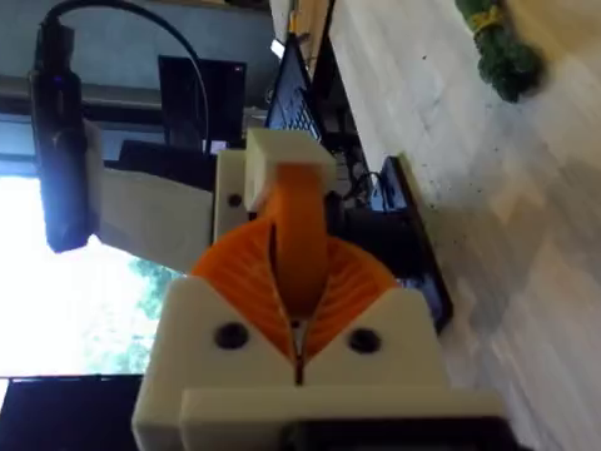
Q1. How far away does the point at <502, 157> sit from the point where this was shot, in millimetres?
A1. About 321 millimetres.

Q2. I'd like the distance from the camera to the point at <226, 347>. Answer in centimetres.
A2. About 13.8 centimetres.

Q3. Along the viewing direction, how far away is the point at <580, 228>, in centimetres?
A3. About 25.2 centimetres.

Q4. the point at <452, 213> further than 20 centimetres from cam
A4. Yes.

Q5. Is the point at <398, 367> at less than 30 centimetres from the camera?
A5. Yes.

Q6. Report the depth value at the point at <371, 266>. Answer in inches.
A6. About 6.7 inches.

